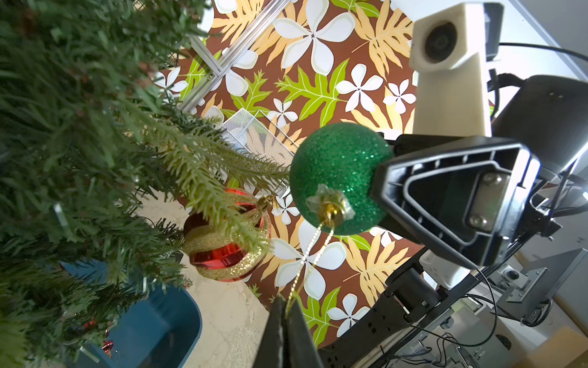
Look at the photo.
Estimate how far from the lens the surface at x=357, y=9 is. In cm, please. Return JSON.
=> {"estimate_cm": 74.2}
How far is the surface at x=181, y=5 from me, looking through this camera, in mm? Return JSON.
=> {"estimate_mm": 82}
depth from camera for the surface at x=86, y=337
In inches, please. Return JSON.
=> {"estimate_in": 4.9}
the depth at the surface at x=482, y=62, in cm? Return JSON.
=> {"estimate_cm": 13.9}
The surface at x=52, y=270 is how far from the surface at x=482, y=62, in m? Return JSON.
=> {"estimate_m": 0.318}
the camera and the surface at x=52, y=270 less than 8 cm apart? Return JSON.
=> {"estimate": false}
